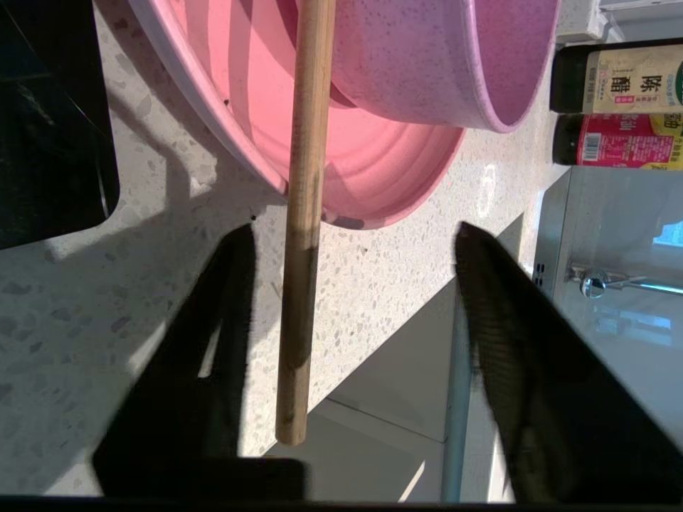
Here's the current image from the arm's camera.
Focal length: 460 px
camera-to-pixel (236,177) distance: 133 millimetres
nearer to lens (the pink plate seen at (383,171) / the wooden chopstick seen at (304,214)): the wooden chopstick
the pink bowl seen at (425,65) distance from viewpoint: 117 millimetres
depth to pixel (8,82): 74 millimetres
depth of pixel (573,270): 946 millimetres
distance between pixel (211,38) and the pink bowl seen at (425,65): 52 millimetres
